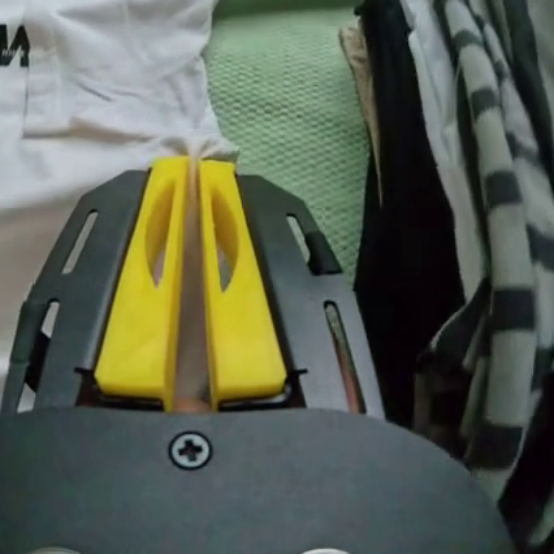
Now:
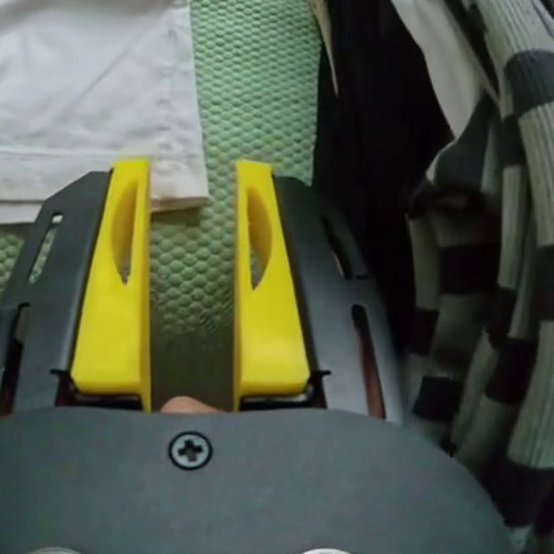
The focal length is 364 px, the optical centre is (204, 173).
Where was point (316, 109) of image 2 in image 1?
[362, 218]
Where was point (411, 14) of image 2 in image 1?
[447, 174]
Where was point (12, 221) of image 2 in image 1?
hidden
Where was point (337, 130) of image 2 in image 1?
[378, 242]
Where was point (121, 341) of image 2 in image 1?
moved
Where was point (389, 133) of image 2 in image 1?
[420, 262]
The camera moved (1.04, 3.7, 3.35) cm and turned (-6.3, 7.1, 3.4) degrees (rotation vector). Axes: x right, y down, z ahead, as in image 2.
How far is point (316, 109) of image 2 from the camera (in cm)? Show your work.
Match in image 1: (362, 218)
Lens distortion: too large to triangulate
Depth ≈ 21.7 cm
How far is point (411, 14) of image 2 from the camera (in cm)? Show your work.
Match in image 1: (447, 174)
Lens distortion: too large to triangulate
Depth ≈ 11.3 cm
